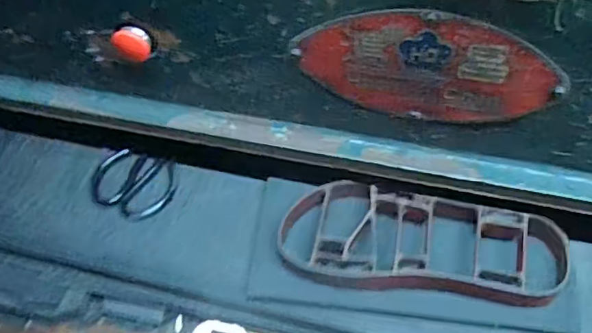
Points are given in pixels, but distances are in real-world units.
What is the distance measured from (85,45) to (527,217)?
500 mm

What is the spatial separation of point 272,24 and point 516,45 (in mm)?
207

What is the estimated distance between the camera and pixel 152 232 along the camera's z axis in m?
0.635

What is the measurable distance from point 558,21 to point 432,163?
197mm

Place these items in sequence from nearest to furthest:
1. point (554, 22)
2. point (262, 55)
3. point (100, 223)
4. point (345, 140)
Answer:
1. point (554, 22)
2. point (262, 55)
3. point (345, 140)
4. point (100, 223)

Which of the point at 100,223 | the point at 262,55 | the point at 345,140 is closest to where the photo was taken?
the point at 262,55

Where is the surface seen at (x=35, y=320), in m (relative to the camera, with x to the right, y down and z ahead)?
(-0.302, 0.178, 0.627)

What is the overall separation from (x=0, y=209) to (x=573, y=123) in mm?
645

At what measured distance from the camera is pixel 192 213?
641mm

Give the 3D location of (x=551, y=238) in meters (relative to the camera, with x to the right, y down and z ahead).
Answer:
(0.263, 0.074, 0.556)

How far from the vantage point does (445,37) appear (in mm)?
447

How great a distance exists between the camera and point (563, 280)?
54.8cm

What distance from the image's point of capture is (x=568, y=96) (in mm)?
464

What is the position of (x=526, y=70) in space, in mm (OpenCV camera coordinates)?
(194, -80, 456)

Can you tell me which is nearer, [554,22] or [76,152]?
[554,22]

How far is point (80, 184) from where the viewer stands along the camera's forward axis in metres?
0.661

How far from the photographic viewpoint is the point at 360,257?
0.550 m

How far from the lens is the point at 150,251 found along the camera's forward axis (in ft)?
2.054

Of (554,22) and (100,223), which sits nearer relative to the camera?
(554,22)

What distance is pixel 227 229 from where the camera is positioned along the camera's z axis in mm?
620

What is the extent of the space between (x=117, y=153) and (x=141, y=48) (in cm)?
18.1

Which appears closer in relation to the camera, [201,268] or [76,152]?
[201,268]

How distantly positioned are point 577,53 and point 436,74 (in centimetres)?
11.2
